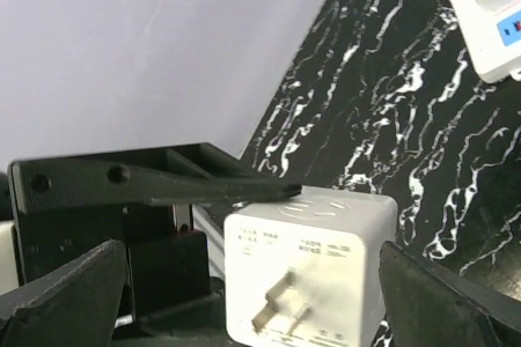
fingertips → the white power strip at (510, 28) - 44.3 cm
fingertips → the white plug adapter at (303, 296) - 4.0 cm
